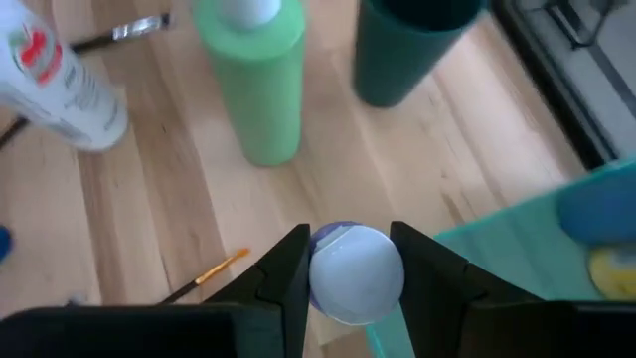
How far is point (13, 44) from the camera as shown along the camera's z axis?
15.6 centimetres

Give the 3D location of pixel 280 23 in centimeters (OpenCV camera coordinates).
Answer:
(-1.8, -6.5, 13.4)

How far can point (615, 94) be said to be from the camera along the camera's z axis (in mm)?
1392

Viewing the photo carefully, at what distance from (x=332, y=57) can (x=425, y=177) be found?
0.140 metres

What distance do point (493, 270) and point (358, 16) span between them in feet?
0.711

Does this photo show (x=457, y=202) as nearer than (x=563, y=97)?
Yes

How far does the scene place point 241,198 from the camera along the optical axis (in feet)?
0.824

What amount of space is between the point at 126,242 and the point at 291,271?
214mm

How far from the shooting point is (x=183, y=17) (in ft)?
0.973

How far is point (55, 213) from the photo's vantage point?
0.767 ft

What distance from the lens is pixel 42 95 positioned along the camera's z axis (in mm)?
183

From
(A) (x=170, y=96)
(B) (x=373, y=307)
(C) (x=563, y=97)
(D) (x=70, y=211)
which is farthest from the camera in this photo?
(C) (x=563, y=97)

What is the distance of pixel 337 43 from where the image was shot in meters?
0.305

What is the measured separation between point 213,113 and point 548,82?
31.1 cm

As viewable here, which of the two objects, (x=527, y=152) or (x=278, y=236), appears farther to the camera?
(x=527, y=152)

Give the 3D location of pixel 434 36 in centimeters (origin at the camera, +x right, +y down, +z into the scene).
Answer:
(6.4, -8.2, 18.5)

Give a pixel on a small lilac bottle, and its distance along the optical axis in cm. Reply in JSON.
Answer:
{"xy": [350, 270], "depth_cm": 8.8}

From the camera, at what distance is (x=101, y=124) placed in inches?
9.11
